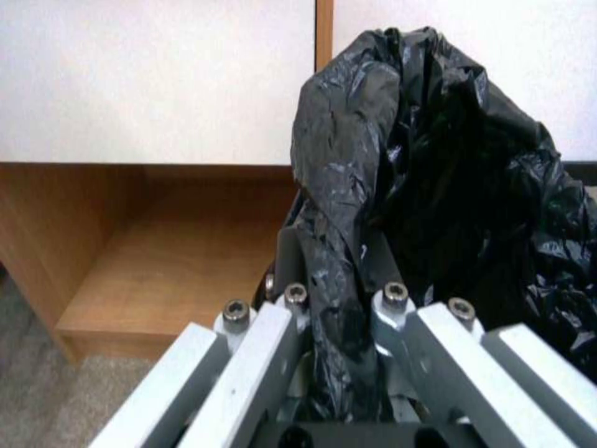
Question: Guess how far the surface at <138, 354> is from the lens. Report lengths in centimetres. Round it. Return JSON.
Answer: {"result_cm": 47}

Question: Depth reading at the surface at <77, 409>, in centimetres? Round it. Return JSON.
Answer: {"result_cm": 43}

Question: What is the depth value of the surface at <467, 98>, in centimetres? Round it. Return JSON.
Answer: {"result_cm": 15}

